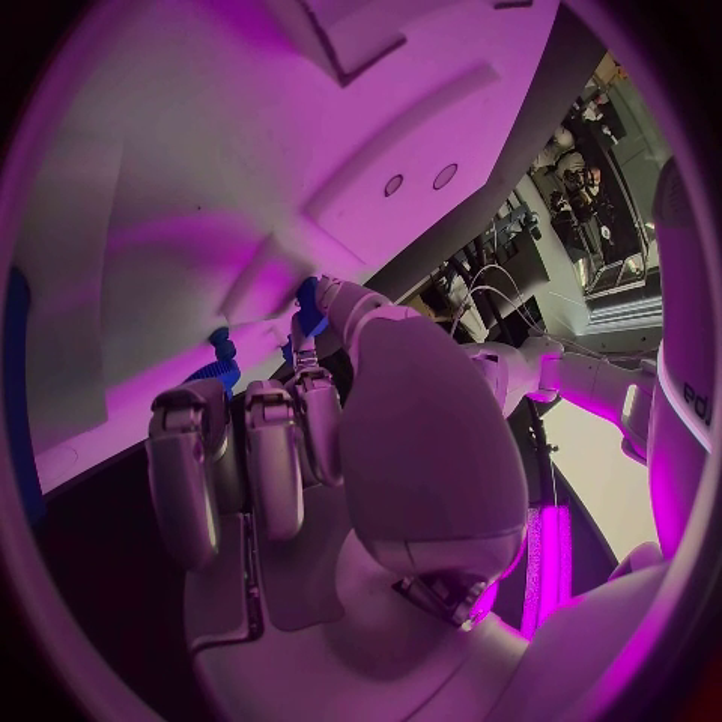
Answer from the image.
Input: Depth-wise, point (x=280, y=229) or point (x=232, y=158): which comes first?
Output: Point (x=232, y=158) sits closer.
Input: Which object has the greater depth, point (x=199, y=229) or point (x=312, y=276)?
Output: point (x=312, y=276)
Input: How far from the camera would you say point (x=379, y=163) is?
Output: I'd say 2.9 inches.
